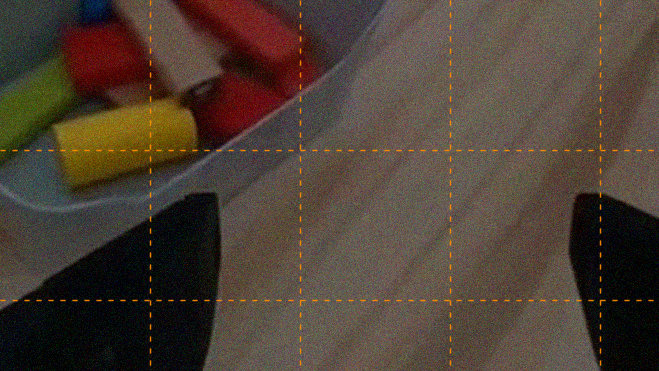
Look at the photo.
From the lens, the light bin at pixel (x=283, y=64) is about 37.0 cm away.
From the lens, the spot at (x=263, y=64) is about 37.0 cm away.
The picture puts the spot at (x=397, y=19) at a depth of 44.6 cm.
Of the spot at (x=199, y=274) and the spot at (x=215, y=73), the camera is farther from the spot at (x=215, y=73).
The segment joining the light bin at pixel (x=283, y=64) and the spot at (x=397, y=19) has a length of 10.9 cm.
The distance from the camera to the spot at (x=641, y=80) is 44.9 cm.
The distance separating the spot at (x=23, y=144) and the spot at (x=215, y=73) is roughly 9.8 cm.
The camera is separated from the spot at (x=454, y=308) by 34.6 cm.
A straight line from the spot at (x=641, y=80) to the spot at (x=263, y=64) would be 24.0 cm long.
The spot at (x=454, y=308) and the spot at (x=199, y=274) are 26.6 cm apart.
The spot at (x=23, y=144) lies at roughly 35.0 cm from the camera.
